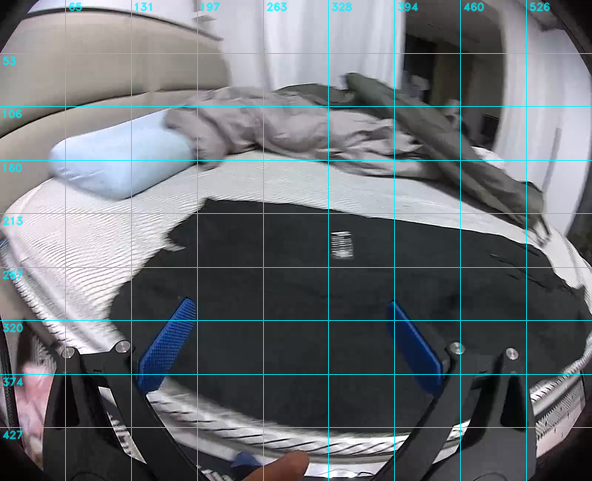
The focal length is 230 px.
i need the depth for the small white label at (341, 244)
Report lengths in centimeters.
36.2
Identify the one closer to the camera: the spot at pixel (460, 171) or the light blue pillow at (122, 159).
light blue pillow at (122, 159)
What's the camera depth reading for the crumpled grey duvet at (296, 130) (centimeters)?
72.1
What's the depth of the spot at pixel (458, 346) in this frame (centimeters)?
6.5
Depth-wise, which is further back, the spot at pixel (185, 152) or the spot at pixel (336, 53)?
spot at pixel (336, 53)
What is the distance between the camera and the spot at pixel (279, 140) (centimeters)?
72.9
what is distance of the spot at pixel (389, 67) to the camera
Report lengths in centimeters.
140.3
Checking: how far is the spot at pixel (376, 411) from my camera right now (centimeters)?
14.4
